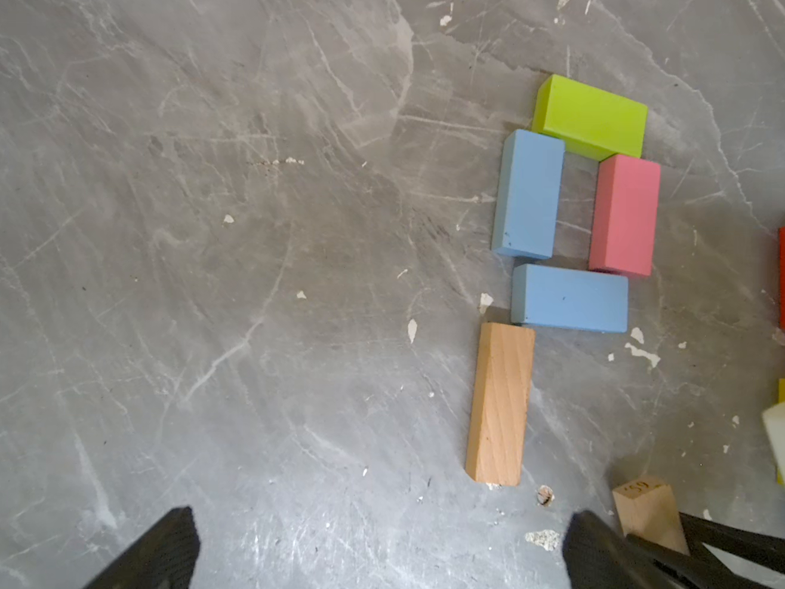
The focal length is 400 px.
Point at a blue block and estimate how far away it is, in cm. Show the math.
Pixel: (569, 297)
Endpoints: (512, 293), (628, 303)
Apparent size = sqrt((628 - 512)^2 + (303 - 293)^2) = 116 px
Actual size: about 6.3 cm
Distance from the camera = focal length * actual size / apparent size = 400 * 6.3 / 116 = 21.7 cm
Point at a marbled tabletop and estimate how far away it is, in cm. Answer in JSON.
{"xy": [109, 270], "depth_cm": 19.0}
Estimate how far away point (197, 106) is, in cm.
20.0
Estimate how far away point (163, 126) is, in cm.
19.7
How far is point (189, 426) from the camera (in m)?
0.193
